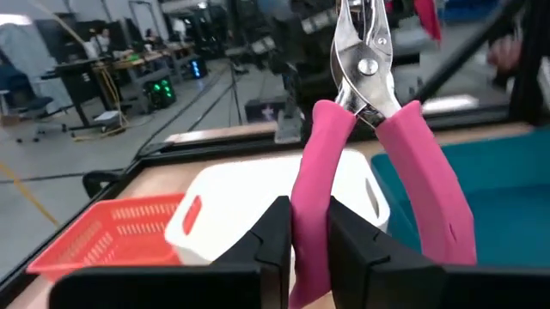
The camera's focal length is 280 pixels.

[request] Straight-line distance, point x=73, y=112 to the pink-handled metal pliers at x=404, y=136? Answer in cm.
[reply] around 531.4 cm
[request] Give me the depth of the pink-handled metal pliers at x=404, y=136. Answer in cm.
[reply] around 9.9 cm
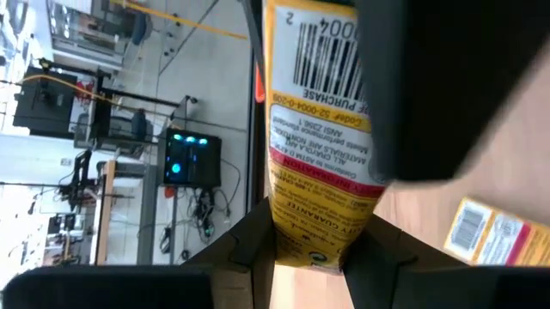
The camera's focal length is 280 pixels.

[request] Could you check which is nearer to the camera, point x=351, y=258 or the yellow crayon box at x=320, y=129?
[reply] the yellow crayon box at x=320, y=129
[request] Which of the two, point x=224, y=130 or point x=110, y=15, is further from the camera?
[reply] point x=110, y=15
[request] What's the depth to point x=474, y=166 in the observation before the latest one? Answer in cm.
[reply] around 33.2 cm
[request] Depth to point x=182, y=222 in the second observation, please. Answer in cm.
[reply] around 280.8 cm
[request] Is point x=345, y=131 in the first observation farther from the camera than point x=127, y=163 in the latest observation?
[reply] nope
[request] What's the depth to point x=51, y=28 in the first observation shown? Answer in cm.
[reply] around 359.2 cm
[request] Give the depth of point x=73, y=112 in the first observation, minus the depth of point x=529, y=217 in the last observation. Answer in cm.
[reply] 412.4 cm
